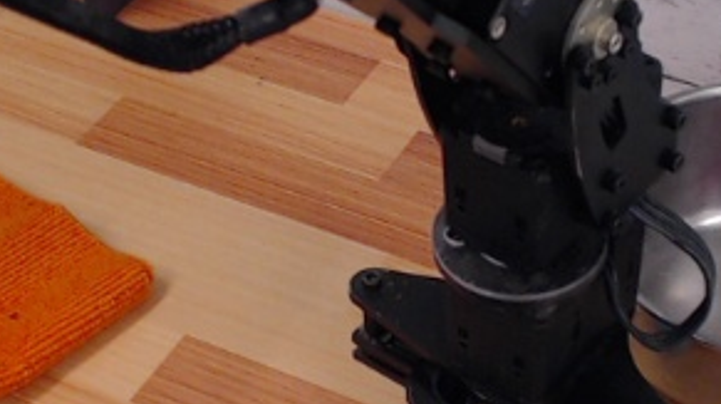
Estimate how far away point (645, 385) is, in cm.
36.9
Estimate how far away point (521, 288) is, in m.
0.330
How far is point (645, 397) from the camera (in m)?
0.366
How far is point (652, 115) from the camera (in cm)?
31.5
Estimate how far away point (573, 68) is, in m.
0.280
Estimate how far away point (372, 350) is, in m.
0.407
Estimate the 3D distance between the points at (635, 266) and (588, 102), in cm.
9.4
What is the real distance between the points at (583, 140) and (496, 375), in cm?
8.7
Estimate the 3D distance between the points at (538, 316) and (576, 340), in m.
0.027
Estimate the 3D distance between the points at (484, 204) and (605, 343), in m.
0.070
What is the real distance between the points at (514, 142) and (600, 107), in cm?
2.5
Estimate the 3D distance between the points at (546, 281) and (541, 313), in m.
0.010
